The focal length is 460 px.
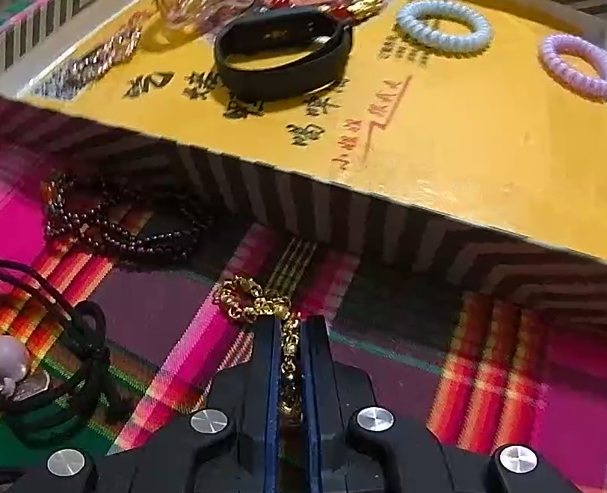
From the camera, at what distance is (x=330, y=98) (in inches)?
7.60

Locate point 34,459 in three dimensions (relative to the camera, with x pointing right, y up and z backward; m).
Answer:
(-0.079, -0.065, -0.109)

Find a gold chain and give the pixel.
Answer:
(251,301)

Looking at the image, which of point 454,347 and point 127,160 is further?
point 127,160

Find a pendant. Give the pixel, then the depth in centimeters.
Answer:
[6,358], 11.6 centimeters

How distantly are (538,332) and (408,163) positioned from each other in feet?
0.259

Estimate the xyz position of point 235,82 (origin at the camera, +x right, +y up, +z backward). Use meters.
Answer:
(-0.029, 0.070, -0.187)

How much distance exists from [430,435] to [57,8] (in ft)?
0.928

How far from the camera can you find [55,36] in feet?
0.744

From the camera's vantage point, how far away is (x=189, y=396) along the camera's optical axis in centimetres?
12.4

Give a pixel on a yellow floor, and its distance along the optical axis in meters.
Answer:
[488,143], 0.177 meters

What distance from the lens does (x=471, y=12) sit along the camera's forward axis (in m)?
0.229

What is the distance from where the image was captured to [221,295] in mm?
143

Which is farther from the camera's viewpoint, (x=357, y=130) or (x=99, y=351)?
(x=357, y=130)

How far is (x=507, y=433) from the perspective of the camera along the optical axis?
0.375 feet

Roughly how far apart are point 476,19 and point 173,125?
177 mm

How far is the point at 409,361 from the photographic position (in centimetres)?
12.9

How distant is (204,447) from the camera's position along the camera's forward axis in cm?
7.4

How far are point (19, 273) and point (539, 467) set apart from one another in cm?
16.9
